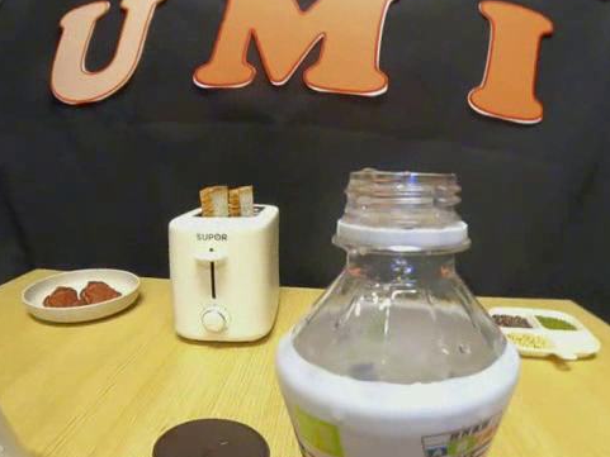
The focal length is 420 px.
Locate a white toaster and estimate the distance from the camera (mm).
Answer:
[223, 271], 478 mm

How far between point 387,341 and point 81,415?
0.375 metres

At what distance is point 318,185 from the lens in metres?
0.738

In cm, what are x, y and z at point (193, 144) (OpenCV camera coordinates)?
(-21.6, -18.5, 76.2)

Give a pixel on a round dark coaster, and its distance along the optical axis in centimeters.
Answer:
[211, 453], 26.6 centimeters

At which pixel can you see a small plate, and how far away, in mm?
[81, 295], 590 mm

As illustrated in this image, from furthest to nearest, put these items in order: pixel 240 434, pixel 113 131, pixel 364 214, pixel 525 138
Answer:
pixel 113 131 > pixel 525 138 > pixel 240 434 > pixel 364 214

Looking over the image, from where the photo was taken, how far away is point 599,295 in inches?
27.51

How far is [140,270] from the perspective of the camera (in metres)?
0.826

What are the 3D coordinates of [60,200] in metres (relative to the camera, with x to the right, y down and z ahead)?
(-0.567, -0.096, 0.837)

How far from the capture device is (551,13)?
2.095 ft

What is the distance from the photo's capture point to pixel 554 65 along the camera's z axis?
0.654 m

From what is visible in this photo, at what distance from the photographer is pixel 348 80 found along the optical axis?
2.312 feet

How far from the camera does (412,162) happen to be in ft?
2.340

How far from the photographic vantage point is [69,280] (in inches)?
26.75

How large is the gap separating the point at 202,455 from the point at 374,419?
26.2 centimetres

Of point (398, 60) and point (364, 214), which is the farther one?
point (398, 60)

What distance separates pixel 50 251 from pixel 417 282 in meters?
1.010

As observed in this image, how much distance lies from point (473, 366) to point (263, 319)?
42.3 centimetres

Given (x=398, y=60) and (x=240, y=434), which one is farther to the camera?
(x=398, y=60)

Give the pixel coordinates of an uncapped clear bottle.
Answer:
(396,413)
